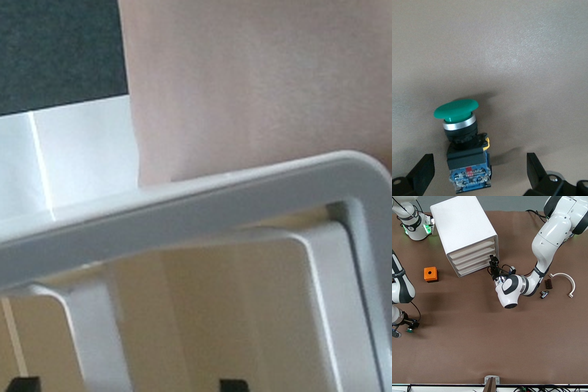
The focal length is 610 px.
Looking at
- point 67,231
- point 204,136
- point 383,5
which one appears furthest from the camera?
point 204,136

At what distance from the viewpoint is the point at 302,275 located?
178 millimetres

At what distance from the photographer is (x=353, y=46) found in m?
0.191

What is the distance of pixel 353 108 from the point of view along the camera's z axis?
0.198 metres

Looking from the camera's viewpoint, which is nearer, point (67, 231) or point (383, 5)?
point (67, 231)

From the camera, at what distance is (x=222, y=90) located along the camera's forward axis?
0.323 meters

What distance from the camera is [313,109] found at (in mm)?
224

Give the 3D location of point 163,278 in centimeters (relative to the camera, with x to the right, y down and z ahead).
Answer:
(-1.0, 2.4, 18.0)

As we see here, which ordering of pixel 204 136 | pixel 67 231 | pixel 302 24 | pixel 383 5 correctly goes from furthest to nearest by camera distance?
pixel 204 136
pixel 302 24
pixel 383 5
pixel 67 231

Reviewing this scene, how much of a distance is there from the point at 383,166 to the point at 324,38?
0.059 m

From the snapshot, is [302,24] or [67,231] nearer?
[67,231]

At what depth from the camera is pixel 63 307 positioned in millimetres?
156

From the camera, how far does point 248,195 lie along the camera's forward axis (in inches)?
6.18

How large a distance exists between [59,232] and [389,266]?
90 mm

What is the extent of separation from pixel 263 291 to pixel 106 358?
0.053 metres

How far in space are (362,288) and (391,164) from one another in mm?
38

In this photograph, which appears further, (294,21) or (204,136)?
(204,136)

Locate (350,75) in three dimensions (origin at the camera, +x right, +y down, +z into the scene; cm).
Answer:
(4.8, -3.8, 19.5)

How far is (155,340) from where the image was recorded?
0.597ft

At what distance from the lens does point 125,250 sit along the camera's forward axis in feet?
0.488

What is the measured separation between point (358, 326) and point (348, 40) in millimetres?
87

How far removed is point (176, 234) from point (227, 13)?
17.3 cm

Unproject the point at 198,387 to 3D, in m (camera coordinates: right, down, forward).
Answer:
(0.001, 0.059, 0.188)
